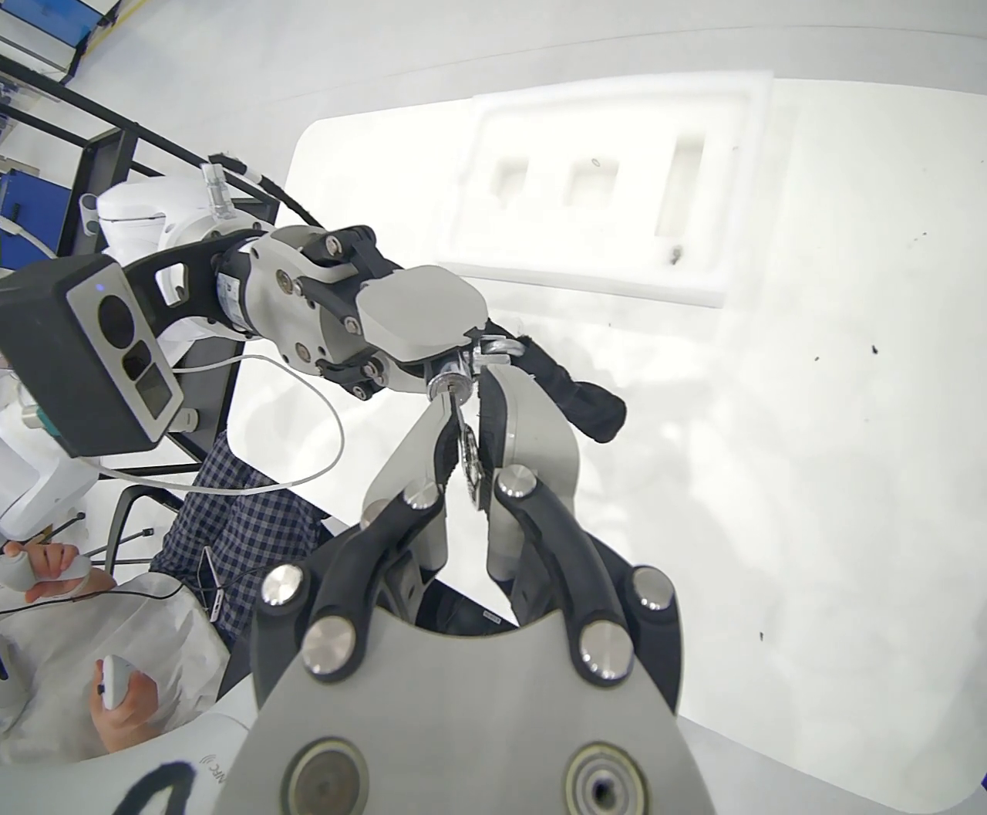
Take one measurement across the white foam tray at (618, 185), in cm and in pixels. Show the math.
True size ≈ 21.7 cm
Edge pixels: (587, 290), (613, 77)
Apparent size = √((613 − 587)² + (290 − 77)²) = 215 px
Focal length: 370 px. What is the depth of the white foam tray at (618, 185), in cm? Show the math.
Distance = focal length × true size / apparent size = 370 × 21.7 / 215 = 37.3 cm
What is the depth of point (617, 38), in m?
0.990
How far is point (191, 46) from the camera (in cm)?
222.4
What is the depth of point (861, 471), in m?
0.279
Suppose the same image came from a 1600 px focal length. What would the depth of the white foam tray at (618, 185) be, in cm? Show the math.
Distance = focal length × true size / apparent size = 1600 × 21.7 / 215 = 161.5 cm
